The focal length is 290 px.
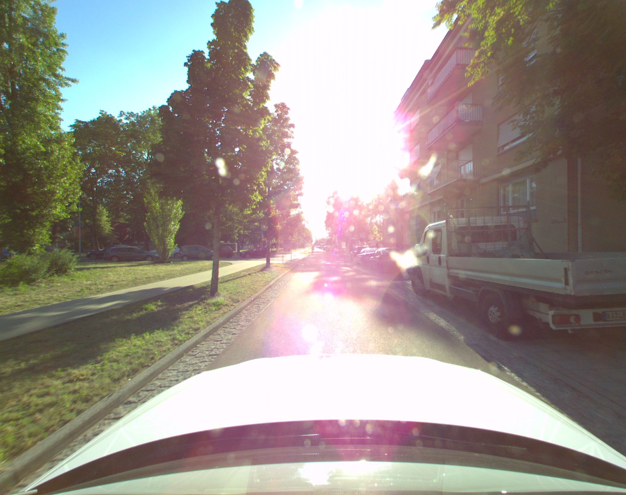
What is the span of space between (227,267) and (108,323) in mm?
13844

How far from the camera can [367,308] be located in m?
6.87

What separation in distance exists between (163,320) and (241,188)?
3.30m

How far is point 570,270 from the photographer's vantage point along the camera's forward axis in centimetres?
313

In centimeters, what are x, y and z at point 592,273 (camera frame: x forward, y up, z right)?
(312, -30, 326)

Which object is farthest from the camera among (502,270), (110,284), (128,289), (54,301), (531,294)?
(110,284)

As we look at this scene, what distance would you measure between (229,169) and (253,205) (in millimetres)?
1422

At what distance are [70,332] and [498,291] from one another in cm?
733

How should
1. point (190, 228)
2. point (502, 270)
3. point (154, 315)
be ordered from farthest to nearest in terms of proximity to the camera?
point (190, 228)
point (154, 315)
point (502, 270)

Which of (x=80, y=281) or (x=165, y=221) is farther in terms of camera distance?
(x=165, y=221)

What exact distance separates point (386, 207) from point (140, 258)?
23.8 metres

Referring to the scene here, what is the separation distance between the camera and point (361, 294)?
29.1 ft

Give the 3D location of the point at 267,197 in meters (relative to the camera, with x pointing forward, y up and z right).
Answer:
(17.75, 2.98, -2.66)

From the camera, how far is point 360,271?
1724 cm

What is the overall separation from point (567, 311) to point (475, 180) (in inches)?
484

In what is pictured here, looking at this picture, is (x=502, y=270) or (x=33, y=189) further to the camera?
(x=33, y=189)

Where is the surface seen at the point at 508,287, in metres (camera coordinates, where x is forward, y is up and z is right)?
(4.21, -0.60, 3.00)

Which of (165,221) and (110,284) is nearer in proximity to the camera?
(110,284)

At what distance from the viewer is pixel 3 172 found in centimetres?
1636

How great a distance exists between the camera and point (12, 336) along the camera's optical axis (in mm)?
4986

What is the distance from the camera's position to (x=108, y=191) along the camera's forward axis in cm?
3470

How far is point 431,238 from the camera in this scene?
7544 millimetres

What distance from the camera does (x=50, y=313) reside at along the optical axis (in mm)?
6546
